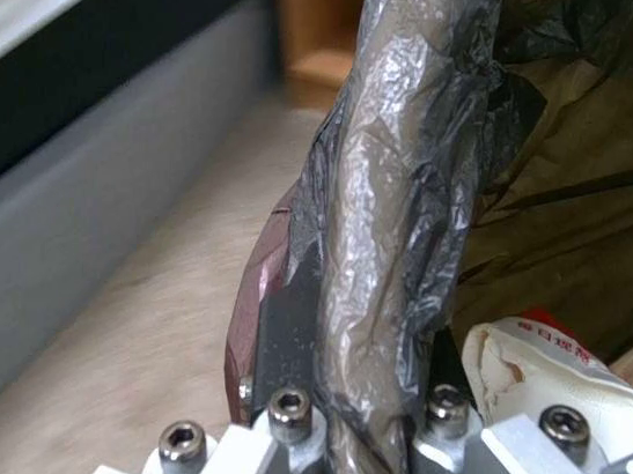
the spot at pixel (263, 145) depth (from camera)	94.3cm
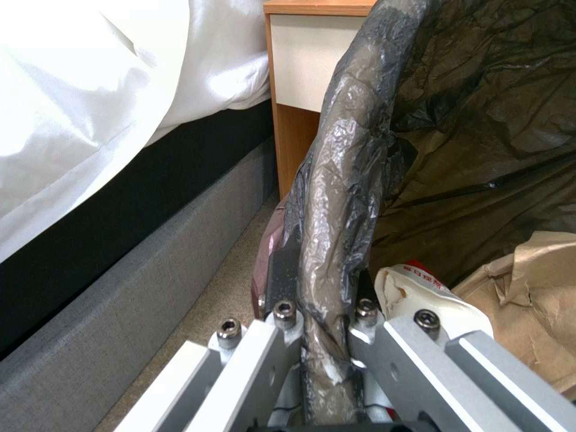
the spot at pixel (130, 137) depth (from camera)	39.2cm
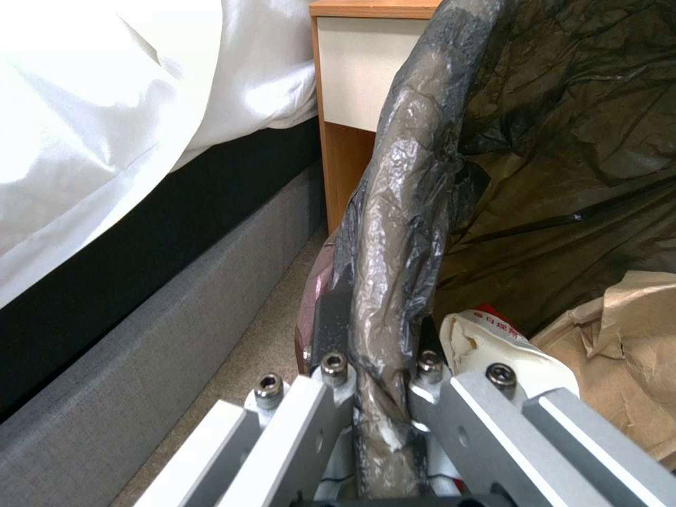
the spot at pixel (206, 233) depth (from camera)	55.8cm
